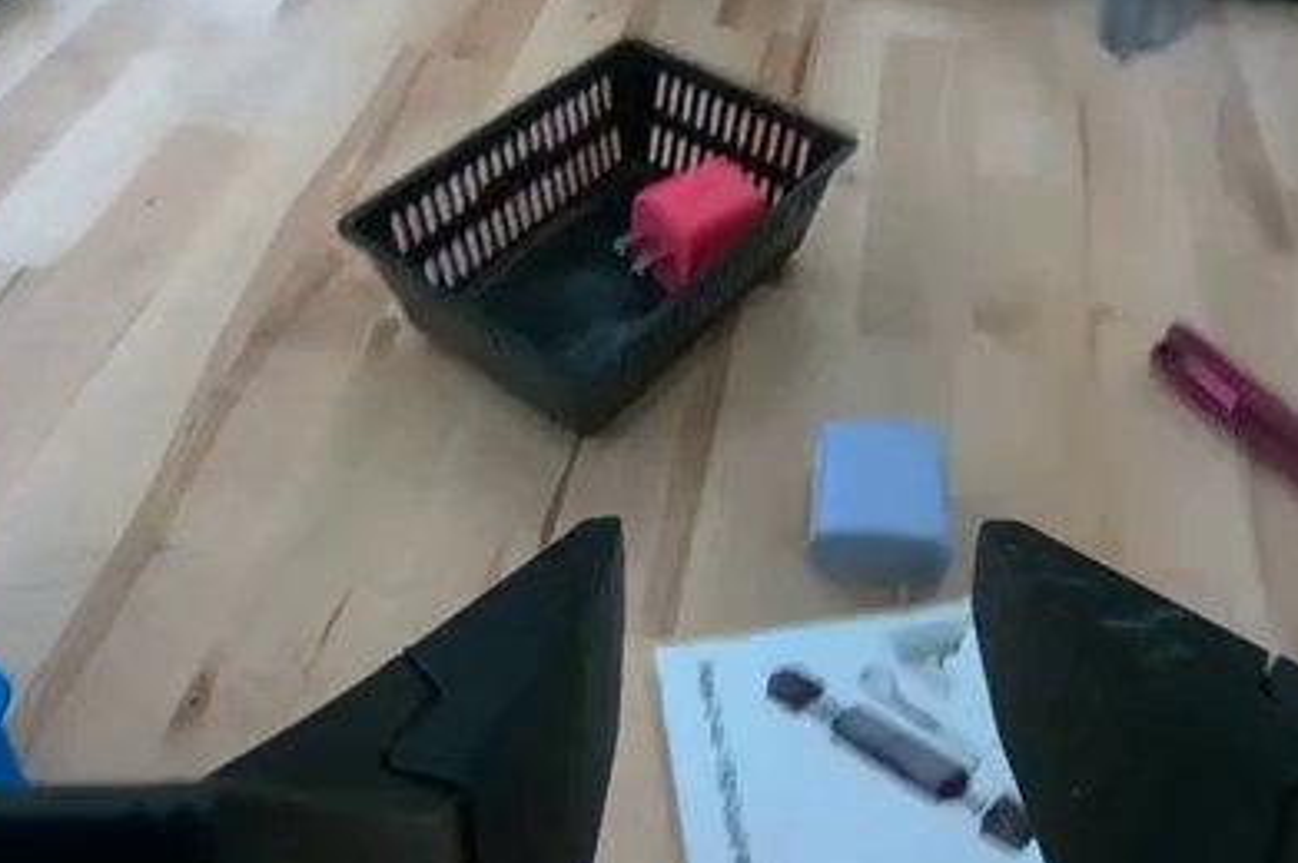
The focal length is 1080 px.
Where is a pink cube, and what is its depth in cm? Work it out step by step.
Position in the image: (698, 217)
Edge pixels: (634, 265), (743, 168)
Apparent span = sqrt((743 - 634)**2 + (265 - 168)**2) = 146 px
Physical span ~ 5.5 cm
Depth = focal length * physical span / apparent span = 1080 * 5.5 / 146 = 40.7 cm
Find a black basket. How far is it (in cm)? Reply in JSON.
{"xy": [599, 220], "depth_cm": 43.8}
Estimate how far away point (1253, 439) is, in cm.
37.1
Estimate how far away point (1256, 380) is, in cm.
39.2
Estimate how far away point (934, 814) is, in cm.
26.9
